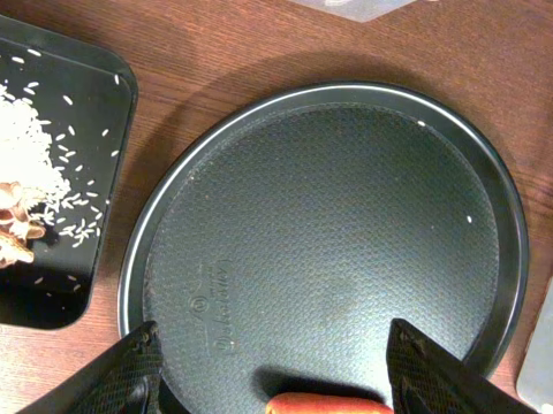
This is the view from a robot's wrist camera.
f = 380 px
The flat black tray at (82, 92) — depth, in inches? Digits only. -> 10.1
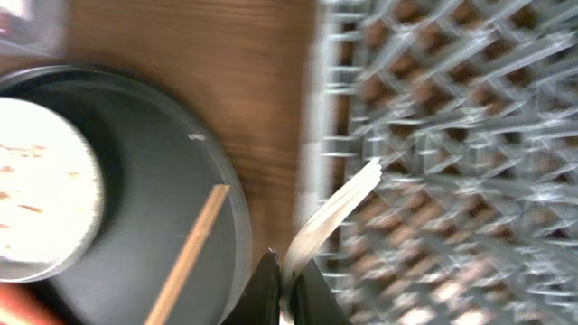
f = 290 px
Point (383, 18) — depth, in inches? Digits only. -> 11.1
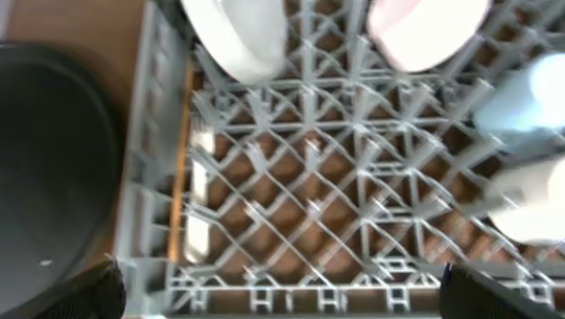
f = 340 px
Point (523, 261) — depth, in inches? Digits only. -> 13.1
